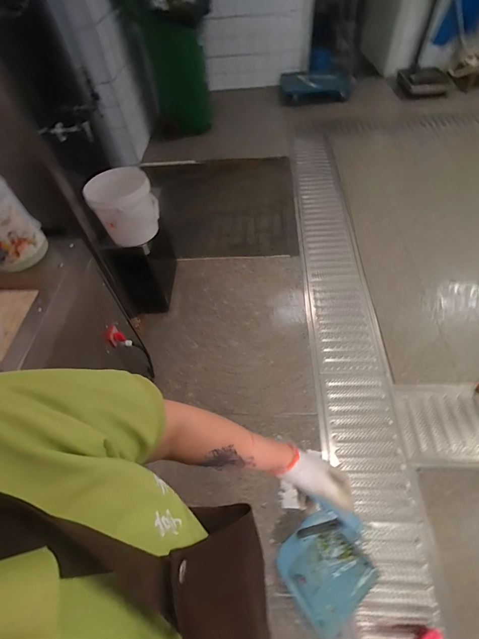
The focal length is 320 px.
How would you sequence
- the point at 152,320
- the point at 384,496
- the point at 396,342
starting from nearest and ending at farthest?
the point at 384,496
the point at 396,342
the point at 152,320

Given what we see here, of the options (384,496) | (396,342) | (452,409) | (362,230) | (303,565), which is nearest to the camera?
(303,565)

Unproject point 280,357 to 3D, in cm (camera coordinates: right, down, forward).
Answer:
(20.3, 19.0, 160.4)

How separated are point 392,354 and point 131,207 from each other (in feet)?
4.409

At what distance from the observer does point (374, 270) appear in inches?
75.45

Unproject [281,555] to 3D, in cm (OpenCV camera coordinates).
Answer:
(13.7, 76.5, 104.2)

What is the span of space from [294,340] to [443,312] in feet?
2.671

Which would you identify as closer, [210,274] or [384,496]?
[384,496]

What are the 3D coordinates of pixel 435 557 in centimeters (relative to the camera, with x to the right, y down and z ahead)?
(67.3, 81.7, 110.3)

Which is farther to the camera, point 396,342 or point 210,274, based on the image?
point 210,274

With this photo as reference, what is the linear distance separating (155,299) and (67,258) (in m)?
0.834

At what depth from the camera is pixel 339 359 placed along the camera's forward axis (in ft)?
5.171

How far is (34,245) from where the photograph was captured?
2.909ft

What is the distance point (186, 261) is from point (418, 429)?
5.126 ft

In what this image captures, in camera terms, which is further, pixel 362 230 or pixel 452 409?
pixel 362 230

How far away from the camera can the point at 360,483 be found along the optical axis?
1.243m

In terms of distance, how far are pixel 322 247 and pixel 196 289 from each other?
85.1 centimetres

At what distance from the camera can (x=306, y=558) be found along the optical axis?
3.654ft

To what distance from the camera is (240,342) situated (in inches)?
65.85

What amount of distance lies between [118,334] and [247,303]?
84.8 centimetres

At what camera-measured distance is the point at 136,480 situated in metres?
0.228

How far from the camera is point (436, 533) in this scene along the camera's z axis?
1157 mm

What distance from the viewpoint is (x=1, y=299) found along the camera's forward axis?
96.9 centimetres
